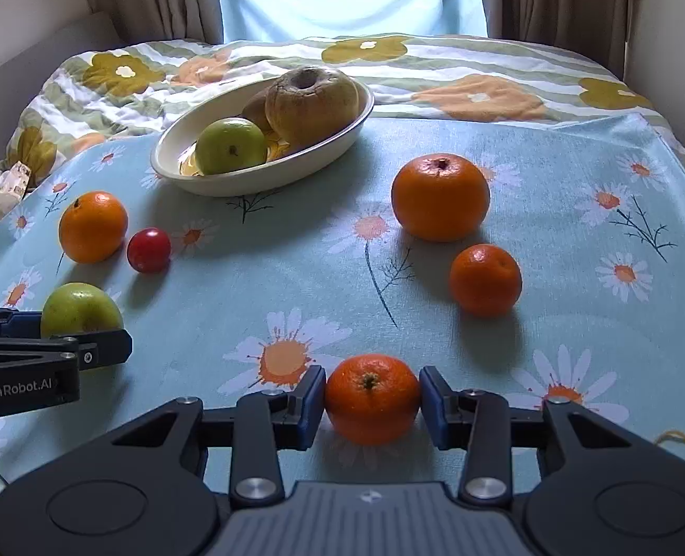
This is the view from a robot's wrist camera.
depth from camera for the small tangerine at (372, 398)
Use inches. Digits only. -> 4.9
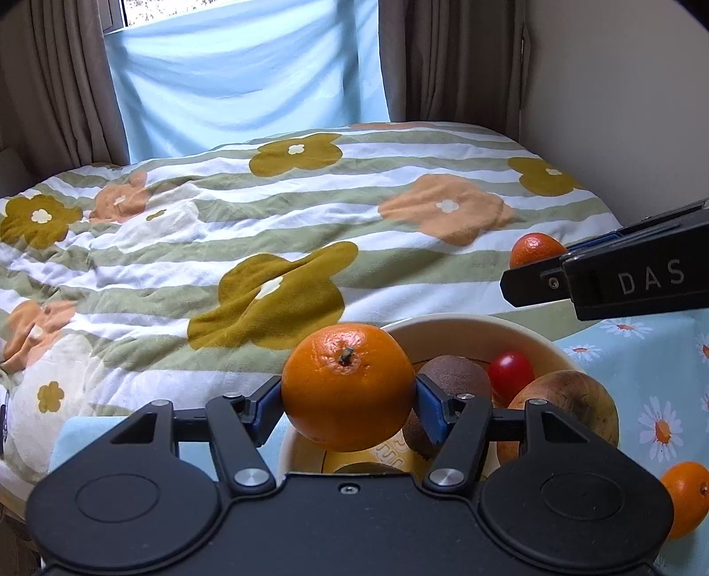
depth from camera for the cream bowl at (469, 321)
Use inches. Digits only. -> 8.2
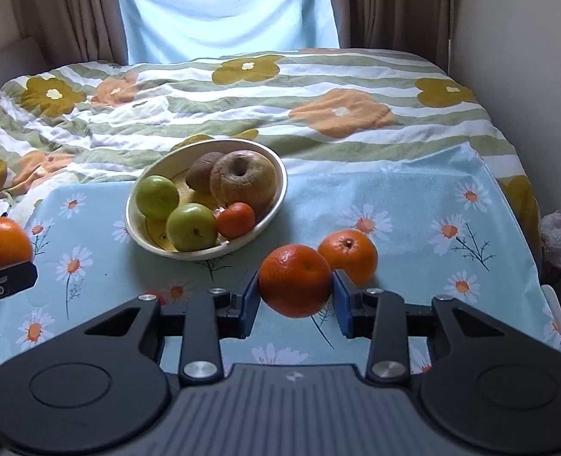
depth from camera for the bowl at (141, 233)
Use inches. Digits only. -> 13.7
